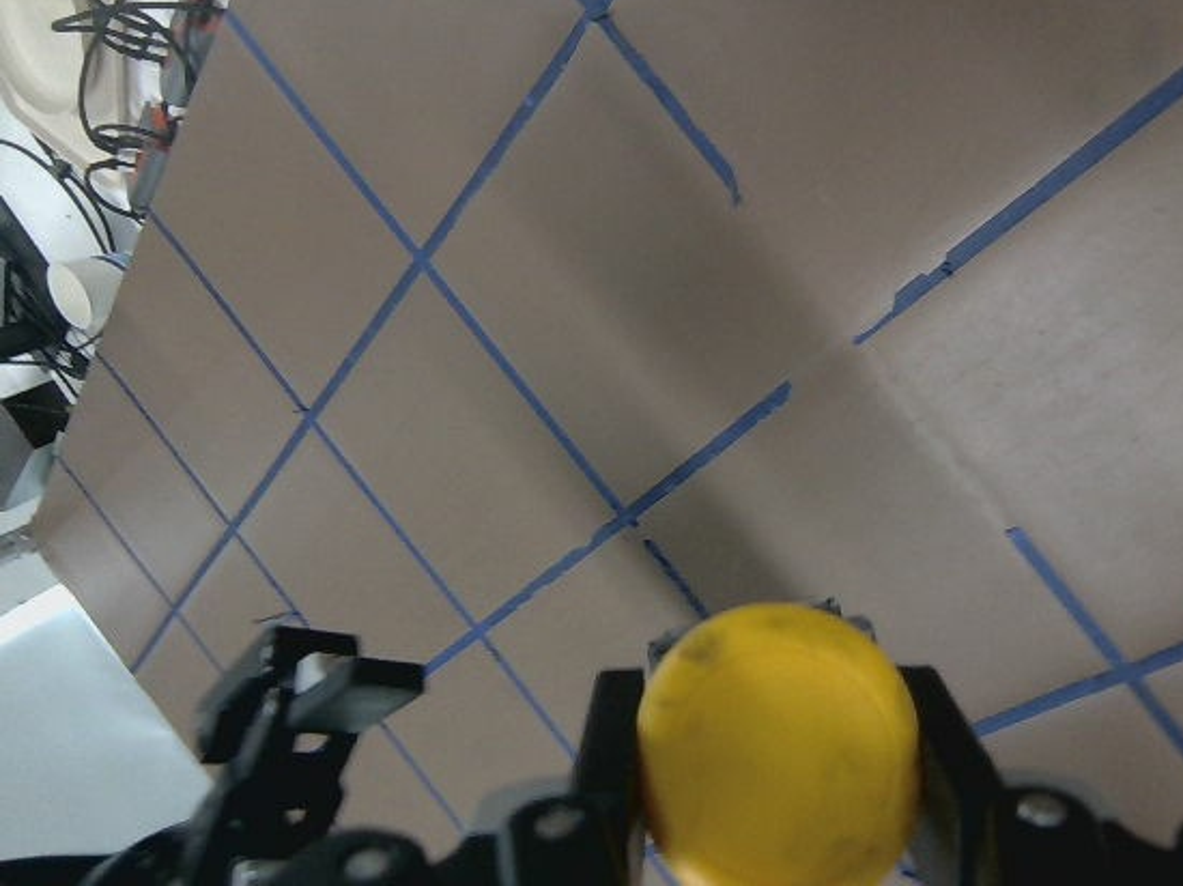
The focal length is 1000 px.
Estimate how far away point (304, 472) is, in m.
0.92
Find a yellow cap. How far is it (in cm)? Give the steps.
Position in the image: (777, 725)
Endpoints: (639, 745), (917, 745)
Apparent span = 917 − 639 = 278 px
Physical span ≈ 3.8 cm
Depth = focal length × physical span ÷ apparent span = 1000 × 3.8 ÷ 278 = 13.7 cm
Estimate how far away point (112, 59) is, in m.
0.92
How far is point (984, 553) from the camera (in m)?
0.57
